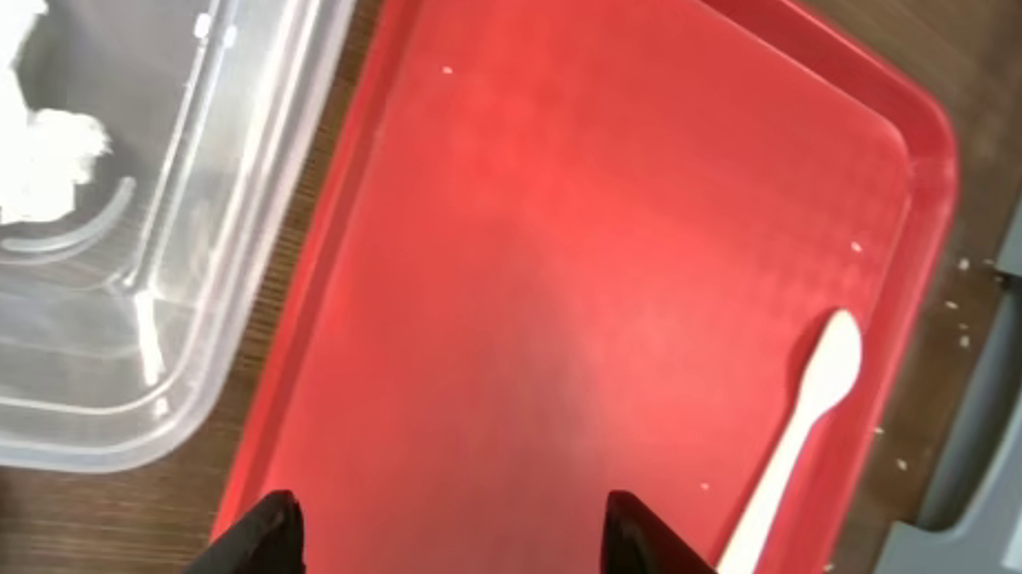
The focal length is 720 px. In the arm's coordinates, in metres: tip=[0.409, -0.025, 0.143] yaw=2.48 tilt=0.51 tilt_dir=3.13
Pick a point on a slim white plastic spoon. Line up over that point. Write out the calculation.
Slim white plastic spoon: pixel (834, 369)
Going straight down, the gripper lands at: (262, 310)
Error right in the image: about 0.270 m
Error up in the image: about -0.049 m
Image right, in the arm's axes = (cos(yaw), sin(yaw)) = (cos(2.48), sin(2.48)) = (-0.789, 0.614)
Image up, in the arm's axes = (-sin(yaw), cos(yaw)) = (-0.614, -0.789)
Move = error right * image right + error up * image up = 0.270 * (-0.789, 0.614) + (-0.049) * (-0.614, -0.789) = (-0.183, 0.204) m
Goal = tip + move = (0.409, -0.025) + (-0.183, 0.204) = (0.226, 0.179) m
Length of the move = sqrt((-0.183)^2 + 0.204^2) = 0.274 m
Already lined up (within 0.02 m)? 0.274 >= 0.02, so no
